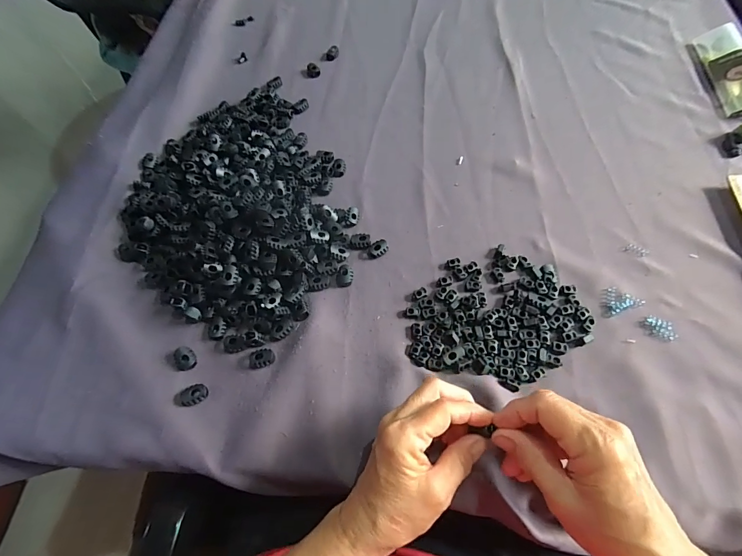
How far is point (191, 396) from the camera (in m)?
0.331
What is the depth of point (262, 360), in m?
0.338
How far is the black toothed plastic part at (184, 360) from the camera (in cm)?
34.8
